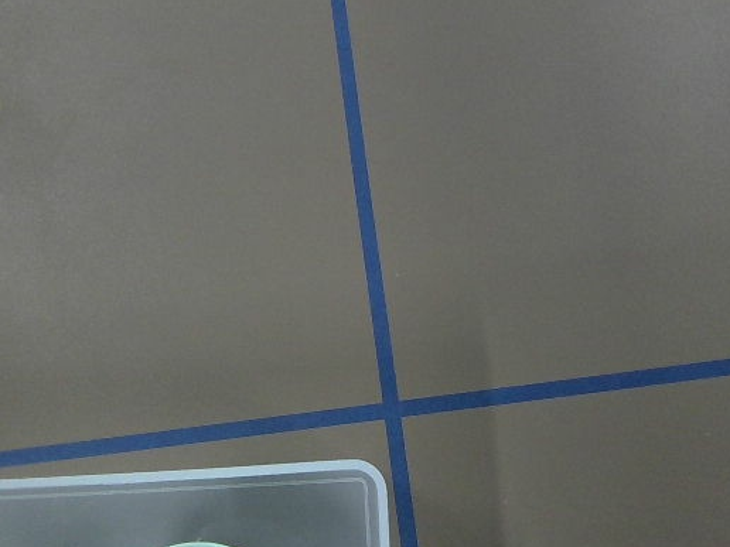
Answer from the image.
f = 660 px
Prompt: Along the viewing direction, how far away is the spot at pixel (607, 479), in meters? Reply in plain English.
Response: It's 0.372 metres away.

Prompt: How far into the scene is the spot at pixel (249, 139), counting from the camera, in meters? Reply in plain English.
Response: Close to 0.435 metres.

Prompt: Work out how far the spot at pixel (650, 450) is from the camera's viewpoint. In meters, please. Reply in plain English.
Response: The camera is 0.375 metres from the spot at pixel (650, 450).

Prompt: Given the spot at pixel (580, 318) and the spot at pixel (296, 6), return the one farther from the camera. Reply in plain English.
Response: The spot at pixel (296, 6) is the farther one.

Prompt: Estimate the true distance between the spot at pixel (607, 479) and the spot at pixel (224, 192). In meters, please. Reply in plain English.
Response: My estimate is 0.292 metres.

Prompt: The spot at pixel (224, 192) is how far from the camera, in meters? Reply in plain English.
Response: It's 0.428 metres away.

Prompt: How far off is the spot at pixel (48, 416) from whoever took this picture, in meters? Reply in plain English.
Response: Close to 0.403 metres.

